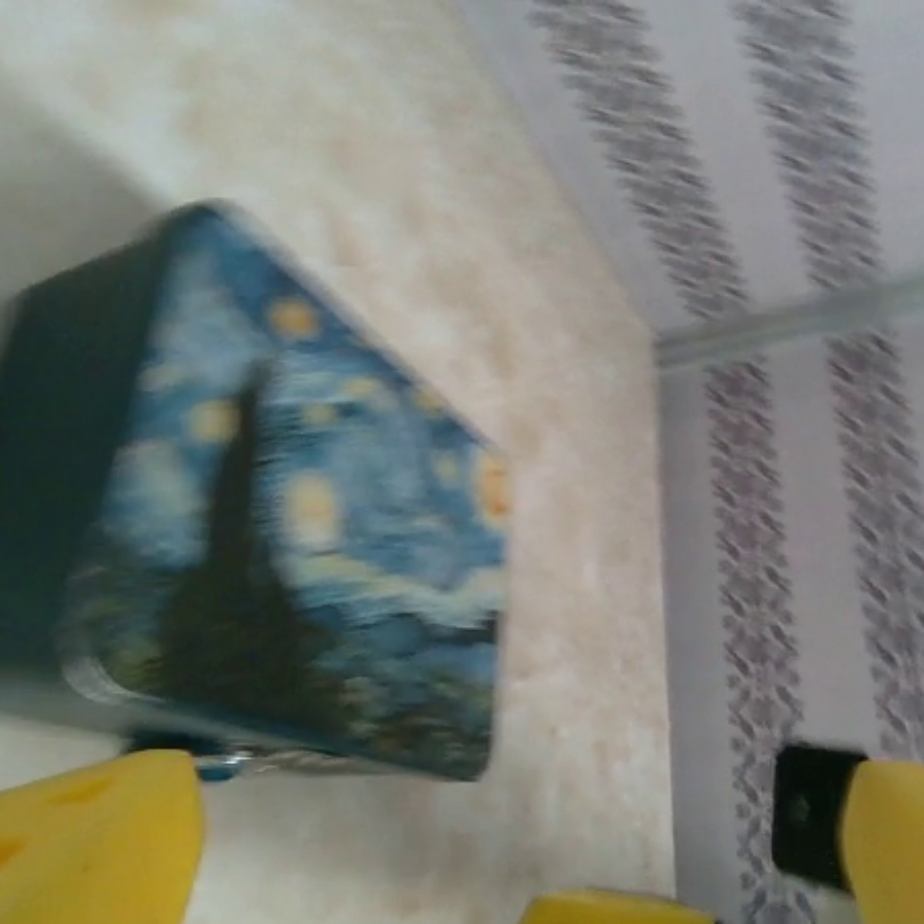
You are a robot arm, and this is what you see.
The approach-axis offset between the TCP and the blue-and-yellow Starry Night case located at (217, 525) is 101mm.
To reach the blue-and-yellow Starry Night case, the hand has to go left.
